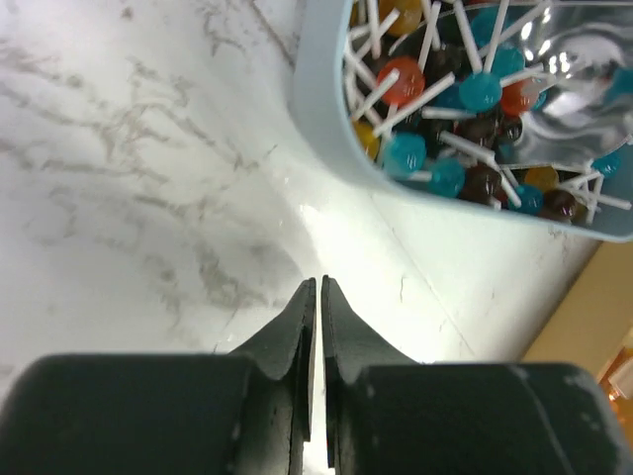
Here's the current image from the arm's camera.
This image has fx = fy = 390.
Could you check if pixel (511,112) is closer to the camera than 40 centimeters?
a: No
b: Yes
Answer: b
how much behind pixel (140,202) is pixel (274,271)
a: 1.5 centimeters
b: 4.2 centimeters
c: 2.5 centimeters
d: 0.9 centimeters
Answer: c
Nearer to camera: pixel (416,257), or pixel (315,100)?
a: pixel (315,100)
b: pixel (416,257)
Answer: a
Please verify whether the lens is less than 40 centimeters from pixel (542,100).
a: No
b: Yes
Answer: b
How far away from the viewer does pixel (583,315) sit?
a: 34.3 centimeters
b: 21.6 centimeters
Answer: b
